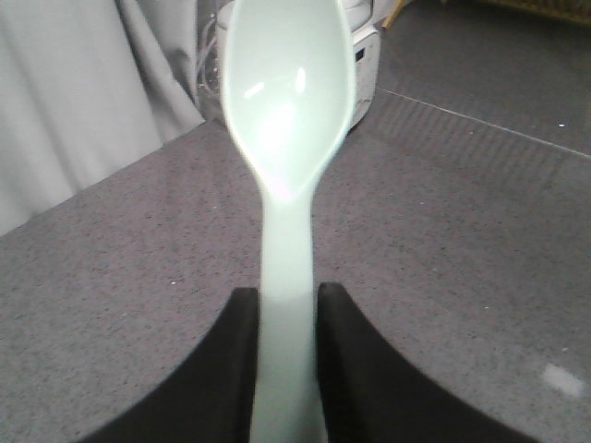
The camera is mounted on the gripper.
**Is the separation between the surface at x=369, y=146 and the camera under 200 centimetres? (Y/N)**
Y

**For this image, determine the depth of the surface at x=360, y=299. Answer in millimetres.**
482 millimetres

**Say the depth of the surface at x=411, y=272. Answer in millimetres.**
510 millimetres

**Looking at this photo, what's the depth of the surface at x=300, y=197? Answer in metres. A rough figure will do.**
0.12 metres

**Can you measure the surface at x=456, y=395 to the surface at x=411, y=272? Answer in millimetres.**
138 millimetres

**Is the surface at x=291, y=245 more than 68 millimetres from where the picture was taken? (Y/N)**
Y

